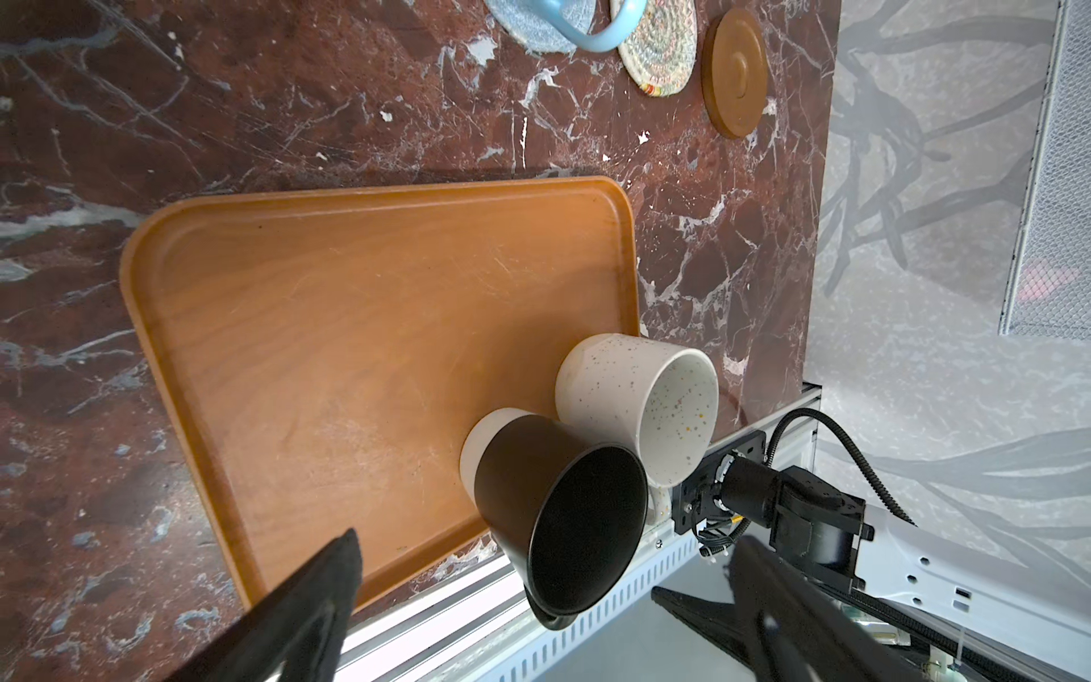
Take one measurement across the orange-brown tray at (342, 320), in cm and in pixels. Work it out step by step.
Real size ≈ 22.7 cm
Edge pixels: (373, 188), (394, 587)
Apparent size = √((394 − 373)² + (587 − 188)²) = 400 px
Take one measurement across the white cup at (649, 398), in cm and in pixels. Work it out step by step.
Real size ≈ 11.7 cm
Edge pixels: (575, 347), (709, 440)
Apparent size = √((709 − 575)² + (440 − 347)²) = 163 px
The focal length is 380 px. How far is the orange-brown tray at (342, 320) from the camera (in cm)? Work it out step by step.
Depth = focal length × real size / apparent size = 380 × 22.7 / 400 = 21.6 cm
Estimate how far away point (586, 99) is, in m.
0.295
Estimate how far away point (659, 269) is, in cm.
37.3
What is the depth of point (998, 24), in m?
0.471
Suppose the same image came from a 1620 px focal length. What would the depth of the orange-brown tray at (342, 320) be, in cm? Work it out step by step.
Depth = focal length × real size / apparent size = 1620 × 22.7 / 400 = 91.9 cm
